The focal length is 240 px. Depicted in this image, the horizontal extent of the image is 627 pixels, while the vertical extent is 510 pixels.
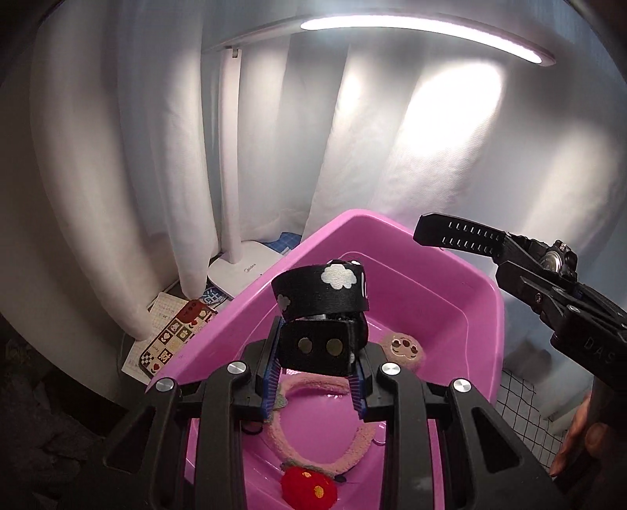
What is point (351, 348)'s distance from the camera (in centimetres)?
8.8

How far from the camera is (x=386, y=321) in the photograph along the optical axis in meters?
0.403

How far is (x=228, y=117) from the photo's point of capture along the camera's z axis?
265 mm

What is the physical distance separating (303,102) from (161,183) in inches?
10.26

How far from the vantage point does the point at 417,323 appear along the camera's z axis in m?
0.366

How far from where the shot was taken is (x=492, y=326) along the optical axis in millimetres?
213

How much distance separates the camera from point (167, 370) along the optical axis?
0.447 feet

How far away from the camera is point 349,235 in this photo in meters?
0.332

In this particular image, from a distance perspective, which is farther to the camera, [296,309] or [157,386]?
[296,309]

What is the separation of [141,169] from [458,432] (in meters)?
0.374

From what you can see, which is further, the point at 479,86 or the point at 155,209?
the point at 155,209

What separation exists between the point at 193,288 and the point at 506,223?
20.40 inches

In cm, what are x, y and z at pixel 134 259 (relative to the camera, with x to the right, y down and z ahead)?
(-28.8, -0.5, 30.7)

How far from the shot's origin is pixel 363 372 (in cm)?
7.9

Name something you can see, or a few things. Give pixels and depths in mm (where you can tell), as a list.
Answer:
- fuzzy pink headband (314, 447): 249 mm
- white desk lamp (231, 196): 353 mm
- red plush strawberry (309, 490)
- black grid (525, 412)
- pink plastic tub (451, 297): 308 mm

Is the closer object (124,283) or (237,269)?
(124,283)

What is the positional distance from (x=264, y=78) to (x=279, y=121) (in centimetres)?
8.5

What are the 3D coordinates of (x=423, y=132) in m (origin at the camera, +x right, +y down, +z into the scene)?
(0.131, -0.157, 0.237)
